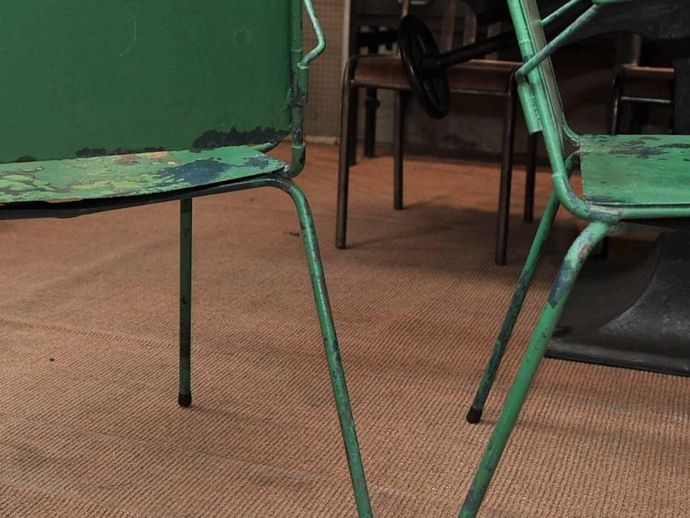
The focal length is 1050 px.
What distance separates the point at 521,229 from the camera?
2801mm

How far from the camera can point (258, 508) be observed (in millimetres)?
1300

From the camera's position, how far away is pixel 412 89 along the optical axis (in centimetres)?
237

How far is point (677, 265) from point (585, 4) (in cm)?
49

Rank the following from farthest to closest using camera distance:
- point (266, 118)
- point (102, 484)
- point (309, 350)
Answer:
point (309, 350) → point (102, 484) → point (266, 118)

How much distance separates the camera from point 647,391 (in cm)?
169

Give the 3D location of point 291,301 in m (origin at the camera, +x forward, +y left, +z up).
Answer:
(2.12, 0.11, -0.08)

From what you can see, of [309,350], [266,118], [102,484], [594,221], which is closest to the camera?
[594,221]

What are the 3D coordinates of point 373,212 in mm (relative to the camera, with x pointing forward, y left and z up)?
(2984, -82, 135)

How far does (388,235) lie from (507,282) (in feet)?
1.61

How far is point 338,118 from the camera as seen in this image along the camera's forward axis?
4346 millimetres

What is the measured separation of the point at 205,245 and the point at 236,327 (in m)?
0.64

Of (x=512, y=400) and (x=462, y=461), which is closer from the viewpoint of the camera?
(x=512, y=400)

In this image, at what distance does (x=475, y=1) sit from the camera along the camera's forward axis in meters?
1.98

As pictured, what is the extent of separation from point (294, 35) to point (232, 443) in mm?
629

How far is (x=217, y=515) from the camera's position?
1.28m

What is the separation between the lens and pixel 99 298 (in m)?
2.11

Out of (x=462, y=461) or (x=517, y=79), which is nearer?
(x=517, y=79)

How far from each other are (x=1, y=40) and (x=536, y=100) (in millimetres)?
482

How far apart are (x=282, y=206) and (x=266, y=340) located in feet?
3.76

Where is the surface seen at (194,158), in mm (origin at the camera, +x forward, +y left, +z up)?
(1204, 173, 116)

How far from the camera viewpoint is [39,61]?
94 cm

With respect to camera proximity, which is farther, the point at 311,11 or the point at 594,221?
the point at 311,11
